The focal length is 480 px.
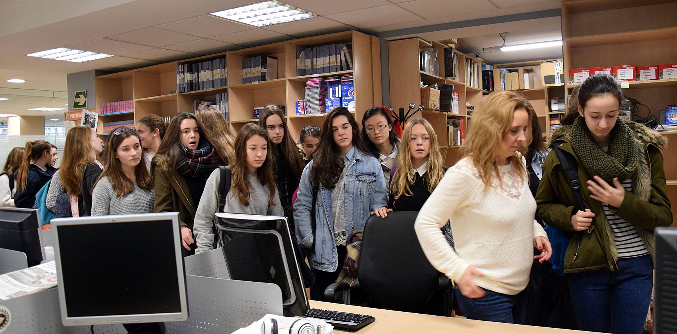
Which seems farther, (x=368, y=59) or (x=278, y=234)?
(x=368, y=59)

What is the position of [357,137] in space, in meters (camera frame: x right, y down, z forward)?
(0.12, -0.18, 2.96)

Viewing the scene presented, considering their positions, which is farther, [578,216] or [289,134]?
[289,134]

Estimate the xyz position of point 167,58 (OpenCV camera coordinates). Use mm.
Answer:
(-2341, -1493, 6629)

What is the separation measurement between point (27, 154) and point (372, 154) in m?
3.59

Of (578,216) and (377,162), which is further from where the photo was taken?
(377,162)

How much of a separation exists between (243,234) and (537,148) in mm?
1893

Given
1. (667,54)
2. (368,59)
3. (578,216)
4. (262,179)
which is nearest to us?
(578,216)

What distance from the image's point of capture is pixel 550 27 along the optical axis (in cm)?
579

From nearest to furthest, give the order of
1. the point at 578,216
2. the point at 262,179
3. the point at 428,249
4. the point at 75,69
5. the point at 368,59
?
the point at 428,249 < the point at 578,216 < the point at 262,179 < the point at 368,59 < the point at 75,69

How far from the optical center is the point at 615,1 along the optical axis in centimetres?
418

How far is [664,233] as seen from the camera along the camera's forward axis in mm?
694

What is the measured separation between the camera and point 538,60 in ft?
28.9

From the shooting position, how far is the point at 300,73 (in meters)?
5.59

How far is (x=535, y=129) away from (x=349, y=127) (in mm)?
1086

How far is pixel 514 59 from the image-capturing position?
8625 mm

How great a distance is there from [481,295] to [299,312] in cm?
64

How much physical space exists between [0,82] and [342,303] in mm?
9192

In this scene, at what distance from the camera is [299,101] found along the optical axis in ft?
18.6

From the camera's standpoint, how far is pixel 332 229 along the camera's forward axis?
2781 millimetres

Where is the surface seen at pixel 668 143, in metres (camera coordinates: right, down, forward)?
(2.84, -0.20, 4.16)

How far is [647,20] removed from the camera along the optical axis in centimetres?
425

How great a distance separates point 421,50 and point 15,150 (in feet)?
15.1
